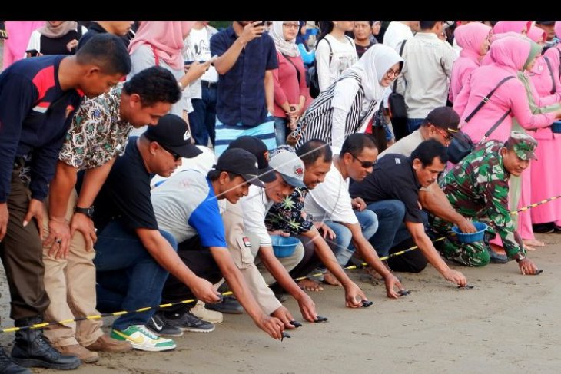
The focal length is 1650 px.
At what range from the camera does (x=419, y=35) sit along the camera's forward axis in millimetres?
13741

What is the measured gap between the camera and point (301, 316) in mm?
8785

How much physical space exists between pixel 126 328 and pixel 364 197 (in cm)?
395

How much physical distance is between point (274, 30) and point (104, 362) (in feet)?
22.7

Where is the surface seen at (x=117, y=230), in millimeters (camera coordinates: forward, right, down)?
(7388, -731, 193)

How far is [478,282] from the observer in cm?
1092

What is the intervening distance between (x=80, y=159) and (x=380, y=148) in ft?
27.7

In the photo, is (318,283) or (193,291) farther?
(318,283)

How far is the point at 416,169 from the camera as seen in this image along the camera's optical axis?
10.7m

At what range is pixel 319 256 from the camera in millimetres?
9374

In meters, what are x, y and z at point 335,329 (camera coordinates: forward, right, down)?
(8.29, 0.28, 0.72)

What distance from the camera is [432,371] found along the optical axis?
7.07 meters

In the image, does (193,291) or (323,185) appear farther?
(323,185)

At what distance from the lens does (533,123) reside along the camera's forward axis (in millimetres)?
12811

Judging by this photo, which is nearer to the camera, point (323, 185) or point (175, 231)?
point (175, 231)

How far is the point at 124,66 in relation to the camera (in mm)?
6175

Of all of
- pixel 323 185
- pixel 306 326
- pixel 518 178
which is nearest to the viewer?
pixel 306 326

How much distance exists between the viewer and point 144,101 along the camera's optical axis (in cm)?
670

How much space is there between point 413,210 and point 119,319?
145 inches

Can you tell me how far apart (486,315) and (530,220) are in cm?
427

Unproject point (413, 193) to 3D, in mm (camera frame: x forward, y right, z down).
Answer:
(10681, 858, 40)

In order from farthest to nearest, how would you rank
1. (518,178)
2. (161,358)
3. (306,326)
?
(518,178)
(306,326)
(161,358)

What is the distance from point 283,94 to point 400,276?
235cm
